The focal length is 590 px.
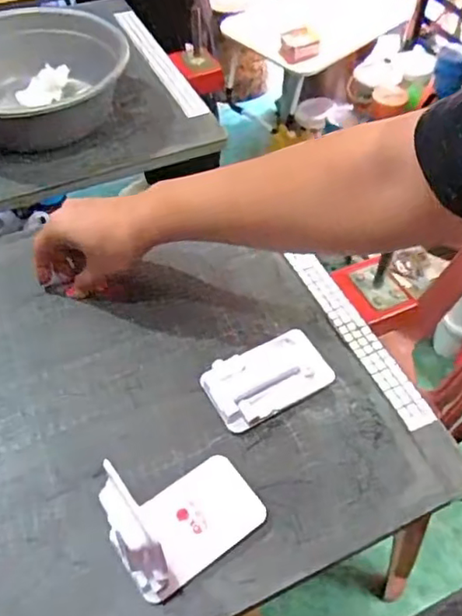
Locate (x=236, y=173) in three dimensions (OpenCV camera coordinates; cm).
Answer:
(0.5, -10.9, 47.5)

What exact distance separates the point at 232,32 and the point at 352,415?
1.664 m

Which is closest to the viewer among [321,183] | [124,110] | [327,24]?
[321,183]

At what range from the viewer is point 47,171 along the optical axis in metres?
0.716

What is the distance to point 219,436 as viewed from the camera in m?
0.515

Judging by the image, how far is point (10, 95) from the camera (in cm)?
79.2

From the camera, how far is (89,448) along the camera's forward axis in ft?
1.657

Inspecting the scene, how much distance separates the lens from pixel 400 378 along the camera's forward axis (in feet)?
1.811

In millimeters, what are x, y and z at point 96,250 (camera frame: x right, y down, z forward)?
(-123, -53, 539)

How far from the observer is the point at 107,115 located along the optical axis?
0.800 m

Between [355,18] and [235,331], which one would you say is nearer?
[235,331]

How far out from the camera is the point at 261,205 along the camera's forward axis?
1.502ft

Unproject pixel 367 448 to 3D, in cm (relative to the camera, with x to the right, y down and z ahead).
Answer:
(11.7, 12.0, 51.0)

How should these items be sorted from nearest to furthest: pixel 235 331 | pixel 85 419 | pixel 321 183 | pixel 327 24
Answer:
pixel 321 183
pixel 85 419
pixel 235 331
pixel 327 24

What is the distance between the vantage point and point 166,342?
1.865ft

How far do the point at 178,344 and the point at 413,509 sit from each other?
0.249 m

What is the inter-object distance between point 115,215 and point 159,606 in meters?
0.315

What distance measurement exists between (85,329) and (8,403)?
3.83 inches

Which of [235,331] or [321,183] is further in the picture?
[235,331]

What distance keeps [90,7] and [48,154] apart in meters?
0.414

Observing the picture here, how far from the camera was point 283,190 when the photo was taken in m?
0.445

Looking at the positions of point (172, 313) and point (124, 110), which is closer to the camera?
point (172, 313)

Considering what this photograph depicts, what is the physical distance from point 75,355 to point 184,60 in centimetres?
56.0
